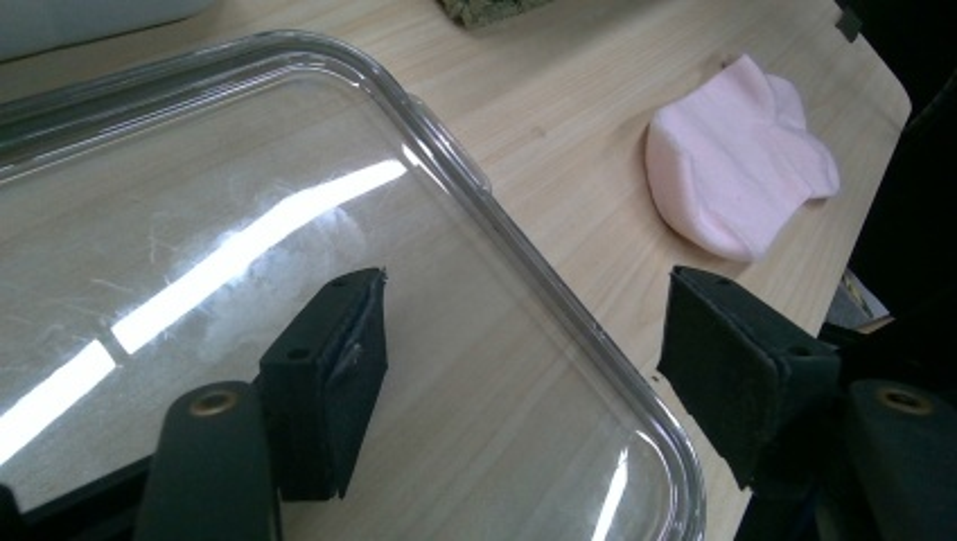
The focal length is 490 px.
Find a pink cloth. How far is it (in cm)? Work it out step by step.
Position in the image: (739, 163)
Opposite edges: (690, 93), (777, 228)
Span in pixels = √((777 - 690)² + (228 - 93)²) = 161 px
Real span ≈ 7.9 cm
Distance = focal length × real span / span in pixels = 490 × 7.9 / 161 = 24.0 cm
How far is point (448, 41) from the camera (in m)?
0.185
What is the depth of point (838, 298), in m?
1.419
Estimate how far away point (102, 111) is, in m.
0.120
